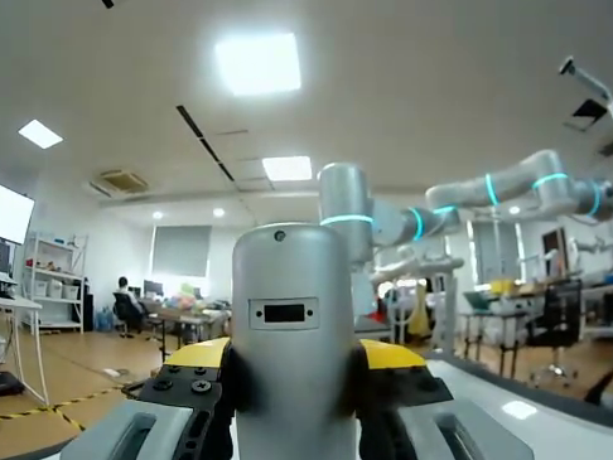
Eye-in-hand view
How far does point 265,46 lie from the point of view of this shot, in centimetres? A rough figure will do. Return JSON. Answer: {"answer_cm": 154}
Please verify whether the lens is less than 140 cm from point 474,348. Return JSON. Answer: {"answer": false}
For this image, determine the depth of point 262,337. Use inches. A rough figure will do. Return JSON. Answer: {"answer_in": 3}
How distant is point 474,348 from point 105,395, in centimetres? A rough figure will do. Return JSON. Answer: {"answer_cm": 389}
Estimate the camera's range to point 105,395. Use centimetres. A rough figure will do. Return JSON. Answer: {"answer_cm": 139}
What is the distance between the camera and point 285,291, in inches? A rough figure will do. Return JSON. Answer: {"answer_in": 3}
